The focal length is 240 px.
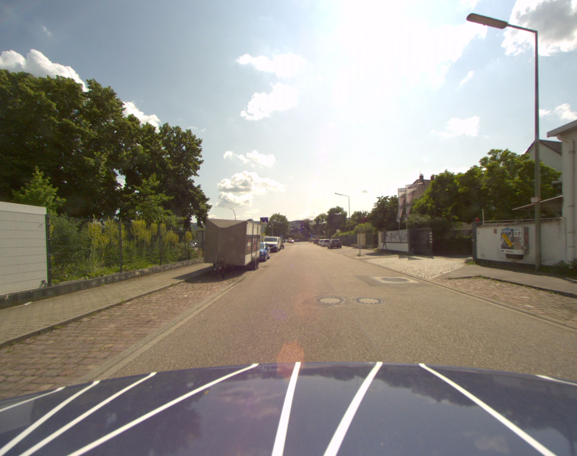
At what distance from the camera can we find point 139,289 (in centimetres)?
828

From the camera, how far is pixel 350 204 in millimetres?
39543

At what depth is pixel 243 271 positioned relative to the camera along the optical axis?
13.5 m

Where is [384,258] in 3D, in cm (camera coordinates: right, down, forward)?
(722, 232, 1762)

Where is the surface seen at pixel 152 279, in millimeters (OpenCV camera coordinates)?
(-5705, 2182, 10333)

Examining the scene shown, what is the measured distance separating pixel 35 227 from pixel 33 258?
0.90 meters

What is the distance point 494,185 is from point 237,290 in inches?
753

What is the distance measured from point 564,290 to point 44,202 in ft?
66.5

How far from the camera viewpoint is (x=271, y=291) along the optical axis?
26.2 ft

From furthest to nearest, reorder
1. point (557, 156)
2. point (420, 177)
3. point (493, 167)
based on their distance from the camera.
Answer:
point (420, 177)
point (557, 156)
point (493, 167)

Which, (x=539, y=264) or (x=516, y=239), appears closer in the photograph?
(x=539, y=264)

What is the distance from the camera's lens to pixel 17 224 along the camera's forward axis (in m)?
6.88

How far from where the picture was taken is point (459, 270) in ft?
34.3

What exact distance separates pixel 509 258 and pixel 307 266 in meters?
9.48

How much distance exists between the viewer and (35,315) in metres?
5.51

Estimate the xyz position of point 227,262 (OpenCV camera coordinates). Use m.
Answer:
(-2.72, 1.57, 10.94)

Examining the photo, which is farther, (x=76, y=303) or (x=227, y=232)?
(x=227, y=232)

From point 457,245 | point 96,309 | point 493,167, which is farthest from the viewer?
point 457,245

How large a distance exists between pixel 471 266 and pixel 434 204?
12280 millimetres

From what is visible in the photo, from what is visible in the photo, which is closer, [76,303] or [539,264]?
[76,303]

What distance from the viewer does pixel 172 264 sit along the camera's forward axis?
14115 mm

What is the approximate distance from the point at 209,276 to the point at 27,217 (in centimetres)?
624

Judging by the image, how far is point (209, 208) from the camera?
26.3 metres
